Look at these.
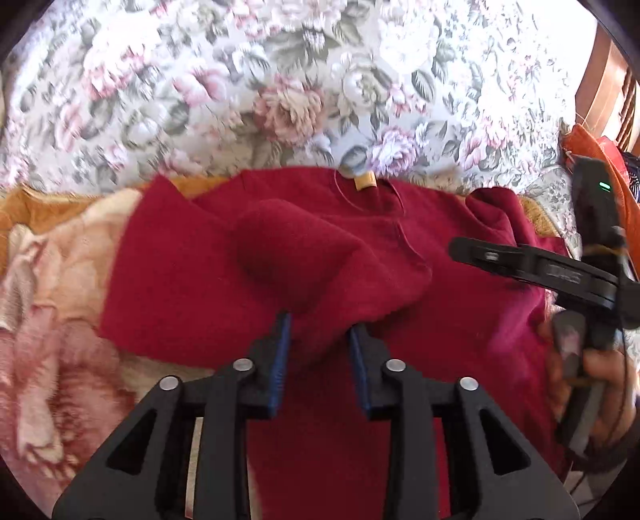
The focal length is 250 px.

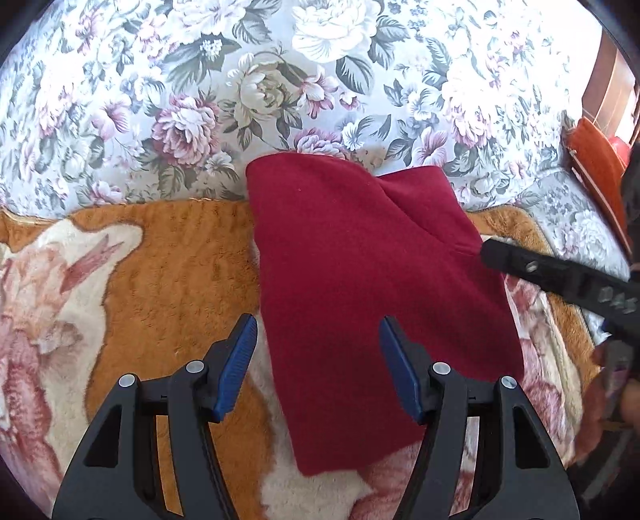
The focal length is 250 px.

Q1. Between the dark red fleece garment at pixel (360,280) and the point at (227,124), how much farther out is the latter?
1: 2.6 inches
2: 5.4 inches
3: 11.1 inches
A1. 1

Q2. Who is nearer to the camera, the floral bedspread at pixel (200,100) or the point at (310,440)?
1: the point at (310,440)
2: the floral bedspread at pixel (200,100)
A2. 1

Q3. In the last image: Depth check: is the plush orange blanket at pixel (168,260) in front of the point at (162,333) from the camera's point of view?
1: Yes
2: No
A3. 2

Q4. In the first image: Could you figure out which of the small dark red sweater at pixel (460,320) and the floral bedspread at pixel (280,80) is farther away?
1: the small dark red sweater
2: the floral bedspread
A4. 2

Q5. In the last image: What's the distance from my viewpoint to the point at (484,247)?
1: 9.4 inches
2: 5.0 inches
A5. 2

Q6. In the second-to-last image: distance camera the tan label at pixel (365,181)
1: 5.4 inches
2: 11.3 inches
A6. 2

